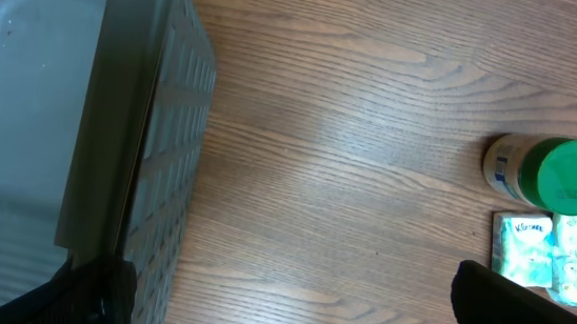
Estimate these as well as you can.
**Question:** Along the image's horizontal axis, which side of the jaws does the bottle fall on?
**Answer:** right

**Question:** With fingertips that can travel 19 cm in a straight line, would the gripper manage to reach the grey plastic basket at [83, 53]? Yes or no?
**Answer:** no

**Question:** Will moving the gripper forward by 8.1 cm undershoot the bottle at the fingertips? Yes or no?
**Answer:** yes

